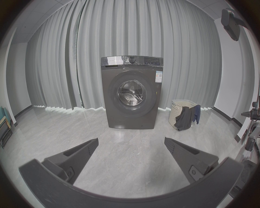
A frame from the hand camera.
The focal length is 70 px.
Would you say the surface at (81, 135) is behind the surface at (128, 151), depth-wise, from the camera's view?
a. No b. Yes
b
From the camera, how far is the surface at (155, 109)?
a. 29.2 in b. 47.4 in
a
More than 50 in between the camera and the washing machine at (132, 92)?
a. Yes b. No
b
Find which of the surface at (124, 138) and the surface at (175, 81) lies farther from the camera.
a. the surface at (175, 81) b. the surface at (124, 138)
a
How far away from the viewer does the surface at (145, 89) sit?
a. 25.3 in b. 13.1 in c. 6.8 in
a
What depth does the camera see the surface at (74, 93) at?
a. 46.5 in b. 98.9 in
a
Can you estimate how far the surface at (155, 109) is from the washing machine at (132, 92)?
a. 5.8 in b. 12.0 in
b
